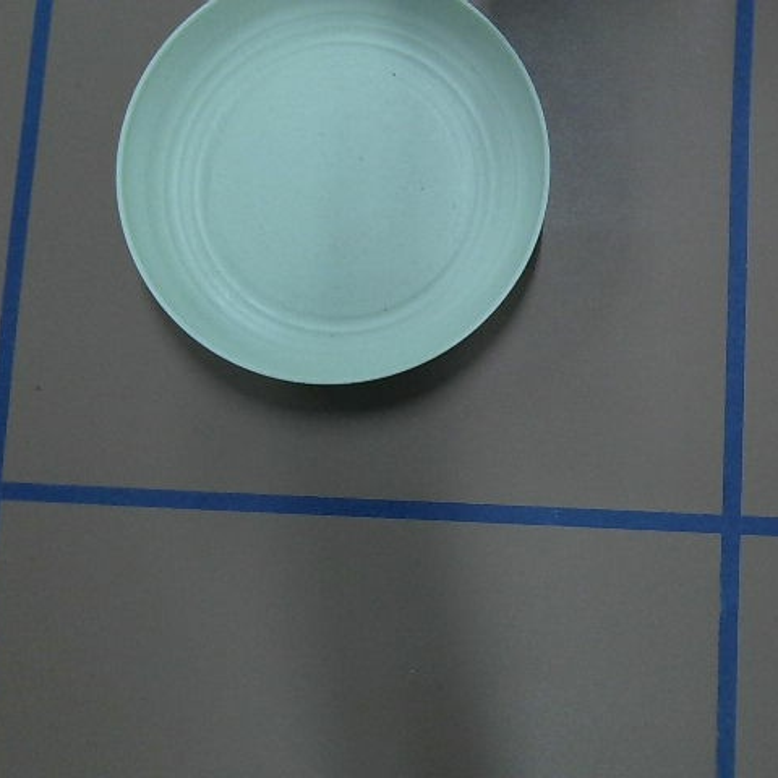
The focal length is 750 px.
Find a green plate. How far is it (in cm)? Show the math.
Location: (334, 161)
Edges: (117, 192), (547, 192)
Span in the image = 547 - 117 = 430 px
Physical span ≈ 23.0 cm
Depth = focal length · physical span / span in the image = 750 · 23.0 / 430 = 40.1 cm
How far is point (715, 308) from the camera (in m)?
0.415
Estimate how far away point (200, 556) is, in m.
0.411
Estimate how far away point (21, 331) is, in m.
0.423
